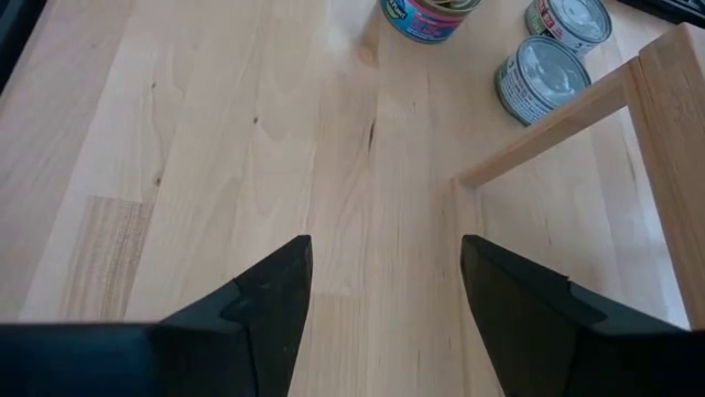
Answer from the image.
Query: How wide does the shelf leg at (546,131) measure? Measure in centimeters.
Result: Approximately 1.7 centimeters.
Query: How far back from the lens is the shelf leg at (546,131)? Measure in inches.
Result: It's about 8.2 inches away.
